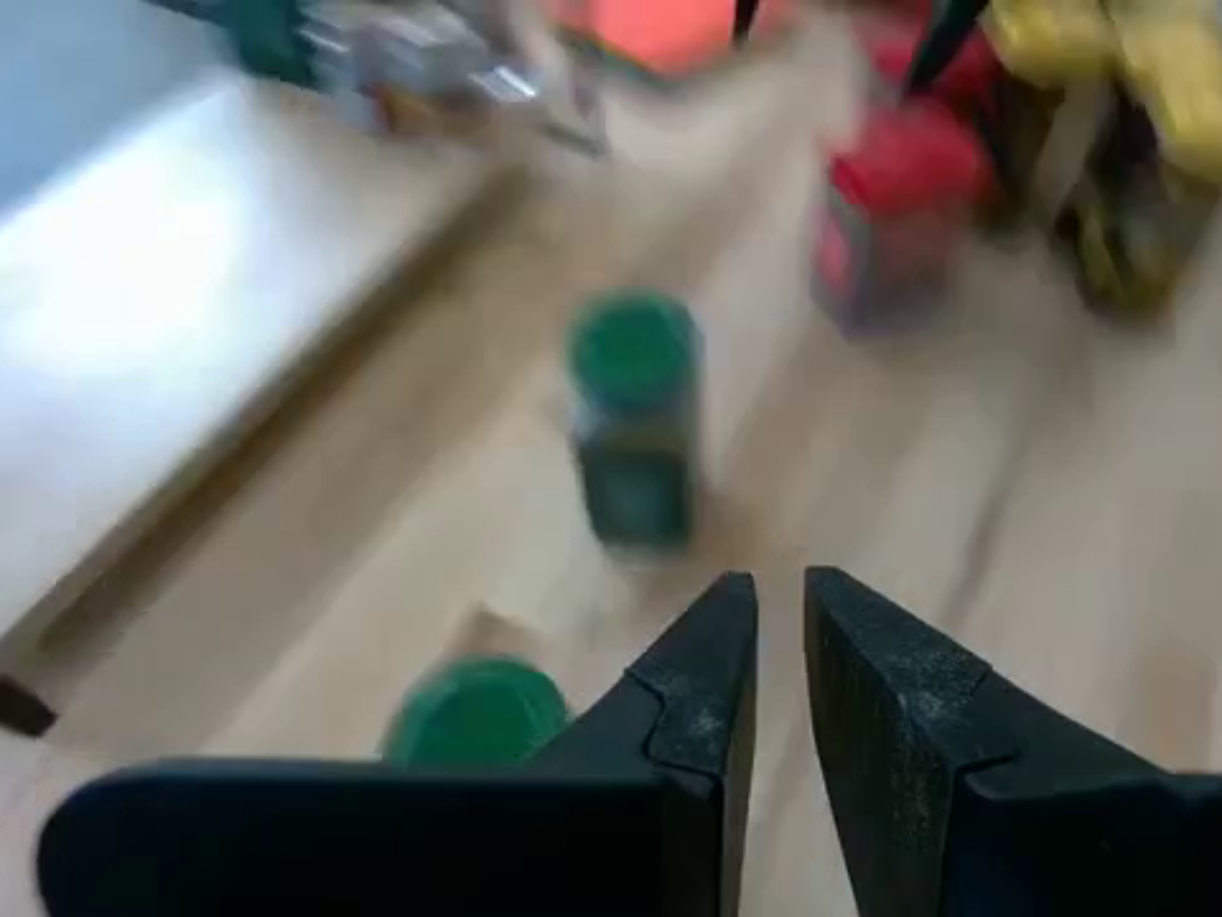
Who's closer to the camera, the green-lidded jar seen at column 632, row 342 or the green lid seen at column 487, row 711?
the green lid

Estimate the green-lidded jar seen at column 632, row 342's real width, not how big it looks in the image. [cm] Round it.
4 cm

